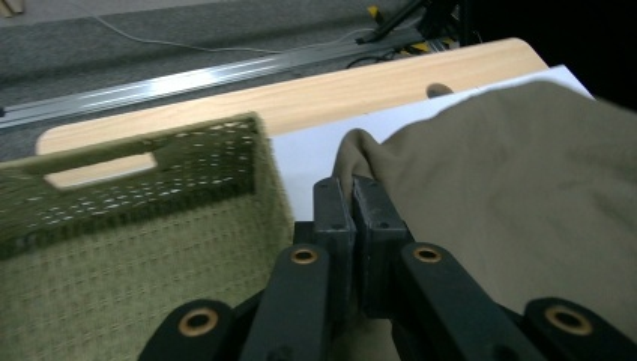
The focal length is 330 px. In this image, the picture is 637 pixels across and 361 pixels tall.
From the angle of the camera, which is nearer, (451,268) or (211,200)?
(451,268)

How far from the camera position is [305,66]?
1363 millimetres

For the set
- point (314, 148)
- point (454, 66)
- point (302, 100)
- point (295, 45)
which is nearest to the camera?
point (314, 148)

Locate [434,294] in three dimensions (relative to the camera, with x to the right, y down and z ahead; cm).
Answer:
(2.1, 2.0, 5.9)

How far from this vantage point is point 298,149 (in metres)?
0.41

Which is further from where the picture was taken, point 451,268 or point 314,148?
point 314,148

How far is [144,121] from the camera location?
0.41 metres

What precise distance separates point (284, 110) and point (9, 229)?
1.035ft

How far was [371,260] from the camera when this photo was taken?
0.08 m

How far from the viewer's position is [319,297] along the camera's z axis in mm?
59

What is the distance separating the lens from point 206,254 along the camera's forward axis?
33.0 centimetres

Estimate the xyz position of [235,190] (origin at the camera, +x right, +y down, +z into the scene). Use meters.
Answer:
(-0.093, 0.010, 0.363)

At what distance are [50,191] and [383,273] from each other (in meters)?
0.30

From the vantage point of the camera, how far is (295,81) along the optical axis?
1.581ft

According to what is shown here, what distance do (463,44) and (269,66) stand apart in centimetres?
85.8

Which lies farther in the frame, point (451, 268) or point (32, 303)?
point (32, 303)

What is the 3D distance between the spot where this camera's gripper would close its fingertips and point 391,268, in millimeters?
37

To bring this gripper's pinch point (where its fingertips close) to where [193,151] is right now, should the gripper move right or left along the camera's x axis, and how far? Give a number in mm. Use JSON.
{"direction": "left", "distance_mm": 121}

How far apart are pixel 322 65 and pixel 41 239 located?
1238mm

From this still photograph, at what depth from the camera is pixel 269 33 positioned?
1438mm

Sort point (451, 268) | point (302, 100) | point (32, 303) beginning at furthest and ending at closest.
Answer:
1. point (302, 100)
2. point (32, 303)
3. point (451, 268)

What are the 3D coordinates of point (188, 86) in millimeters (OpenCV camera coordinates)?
(-488, -355, 1221)

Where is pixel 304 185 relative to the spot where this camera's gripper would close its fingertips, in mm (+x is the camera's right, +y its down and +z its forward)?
(-26, -2, 273)

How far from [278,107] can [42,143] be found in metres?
0.29

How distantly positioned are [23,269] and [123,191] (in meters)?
0.11

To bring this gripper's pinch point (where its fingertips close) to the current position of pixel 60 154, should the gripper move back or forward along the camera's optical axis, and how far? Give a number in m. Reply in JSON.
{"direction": "forward", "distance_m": 0.131}

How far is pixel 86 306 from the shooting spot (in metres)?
0.29
